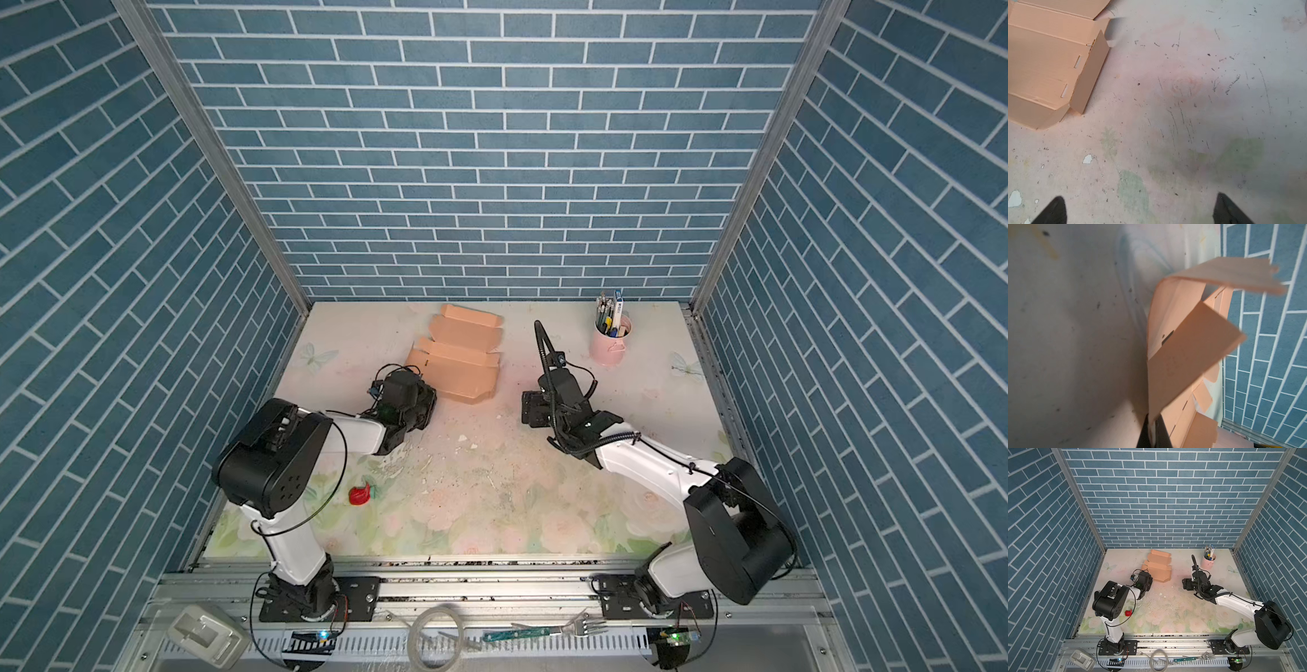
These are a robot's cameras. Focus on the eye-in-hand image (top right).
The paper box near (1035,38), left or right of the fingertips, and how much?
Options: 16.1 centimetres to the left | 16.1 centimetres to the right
16.1 centimetres to the left

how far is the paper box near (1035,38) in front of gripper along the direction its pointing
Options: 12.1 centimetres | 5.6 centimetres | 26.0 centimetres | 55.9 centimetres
26.0 centimetres

